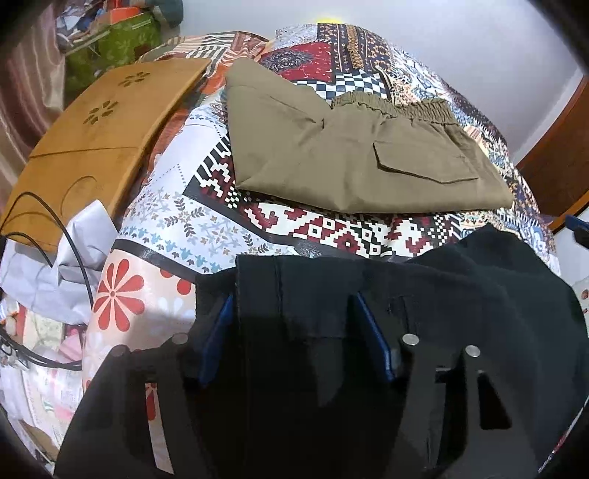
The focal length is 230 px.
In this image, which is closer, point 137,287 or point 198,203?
point 137,287

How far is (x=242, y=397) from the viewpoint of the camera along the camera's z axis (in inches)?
2.85

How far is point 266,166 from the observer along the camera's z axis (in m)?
0.157

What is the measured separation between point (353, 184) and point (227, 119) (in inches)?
4.87

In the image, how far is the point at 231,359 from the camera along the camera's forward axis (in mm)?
82

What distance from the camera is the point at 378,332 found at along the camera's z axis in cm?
7.5

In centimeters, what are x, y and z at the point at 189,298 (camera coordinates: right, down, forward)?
(-5.8, 3.3, 11.1)

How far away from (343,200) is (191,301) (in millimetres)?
124

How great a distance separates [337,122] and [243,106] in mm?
94

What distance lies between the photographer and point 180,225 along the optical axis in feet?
0.397

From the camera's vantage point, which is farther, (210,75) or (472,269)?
(210,75)

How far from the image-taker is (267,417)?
69mm

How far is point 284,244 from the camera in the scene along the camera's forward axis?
6.12 inches

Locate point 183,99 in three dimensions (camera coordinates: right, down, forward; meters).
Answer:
(-0.216, -0.267, 0.339)

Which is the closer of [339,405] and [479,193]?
[339,405]

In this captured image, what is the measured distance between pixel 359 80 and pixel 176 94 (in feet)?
1.026

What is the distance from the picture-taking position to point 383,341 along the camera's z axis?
0.069m

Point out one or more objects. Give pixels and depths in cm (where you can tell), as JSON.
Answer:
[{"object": "quilt", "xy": [331, 228], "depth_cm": 16.6}, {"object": "wooden board", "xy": [96, 136]}]
